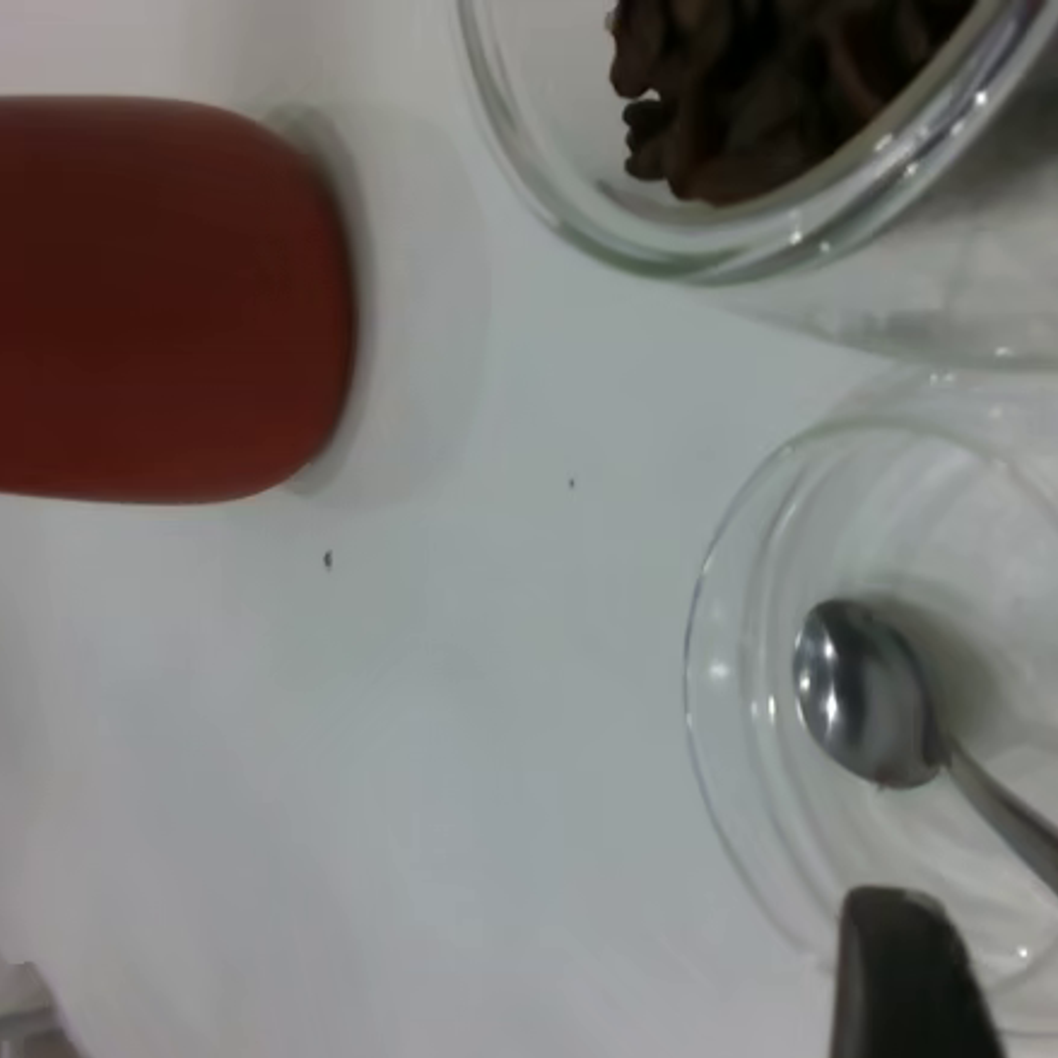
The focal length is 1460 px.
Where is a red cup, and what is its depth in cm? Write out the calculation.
Location: (116, 302)
Edges: (115, 100), (115, 500)
Size in pixels = 500 − 100 = 400 px
Actual size ≈ 8.7 cm
Distance from the camera = focal length × actual size ÷ size in pixels = 1460 × 8.7 ÷ 400 = 31.8 cm
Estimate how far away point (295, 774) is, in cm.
39.2
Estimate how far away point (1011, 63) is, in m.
0.094
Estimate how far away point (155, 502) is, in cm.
34.6
